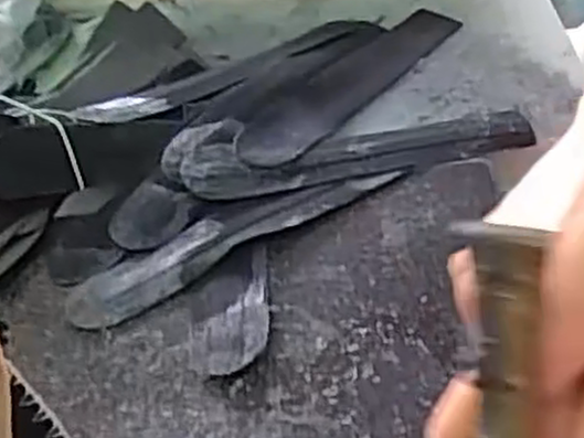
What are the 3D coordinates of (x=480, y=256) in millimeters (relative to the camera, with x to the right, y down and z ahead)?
(43, 9, 193)

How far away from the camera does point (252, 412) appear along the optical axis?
1.123 ft

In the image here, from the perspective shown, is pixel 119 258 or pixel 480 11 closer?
pixel 119 258

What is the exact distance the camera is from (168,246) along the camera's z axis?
0.412m

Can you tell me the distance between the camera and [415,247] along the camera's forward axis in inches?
15.29

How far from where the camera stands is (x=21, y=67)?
57.4 cm

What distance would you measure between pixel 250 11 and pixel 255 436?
12.32 inches

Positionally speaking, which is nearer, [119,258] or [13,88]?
[119,258]

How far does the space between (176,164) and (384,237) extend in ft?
0.376

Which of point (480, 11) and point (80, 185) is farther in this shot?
point (480, 11)

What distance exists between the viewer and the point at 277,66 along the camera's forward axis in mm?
495

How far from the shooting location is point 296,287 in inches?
15.06

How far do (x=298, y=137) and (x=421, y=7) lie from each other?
150mm

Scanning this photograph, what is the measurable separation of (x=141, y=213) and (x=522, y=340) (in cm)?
26.5

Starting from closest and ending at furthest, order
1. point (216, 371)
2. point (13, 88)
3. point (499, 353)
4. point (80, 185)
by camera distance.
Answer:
1. point (499, 353)
2. point (216, 371)
3. point (80, 185)
4. point (13, 88)

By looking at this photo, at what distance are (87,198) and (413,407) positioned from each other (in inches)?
8.12

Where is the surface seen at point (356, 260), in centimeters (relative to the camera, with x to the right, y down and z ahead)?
(2.9, 1.9, 38.8)

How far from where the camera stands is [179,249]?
1.340 ft

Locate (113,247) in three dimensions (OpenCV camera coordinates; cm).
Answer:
(-8.5, 1.3, 41.7)

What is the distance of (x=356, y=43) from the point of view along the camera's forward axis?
0.513 meters

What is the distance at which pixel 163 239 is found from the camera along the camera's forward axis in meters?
0.416

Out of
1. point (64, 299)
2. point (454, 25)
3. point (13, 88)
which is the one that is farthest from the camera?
point (13, 88)
